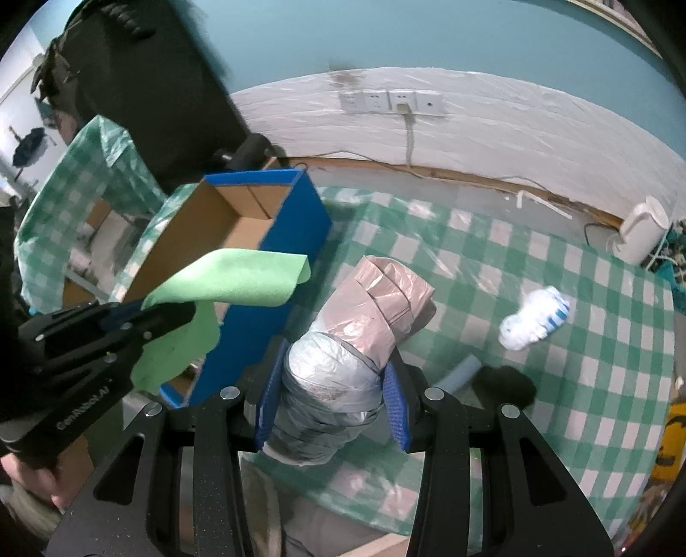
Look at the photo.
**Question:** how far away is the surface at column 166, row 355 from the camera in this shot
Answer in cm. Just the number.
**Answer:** 14.3

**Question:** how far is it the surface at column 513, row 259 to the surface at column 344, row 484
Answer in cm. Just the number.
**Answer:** 33.6

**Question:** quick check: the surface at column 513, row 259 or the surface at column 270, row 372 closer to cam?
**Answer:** surface at column 270, row 372

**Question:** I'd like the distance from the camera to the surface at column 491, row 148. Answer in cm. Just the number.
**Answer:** 65.7

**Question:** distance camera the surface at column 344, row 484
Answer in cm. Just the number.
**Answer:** 21.8

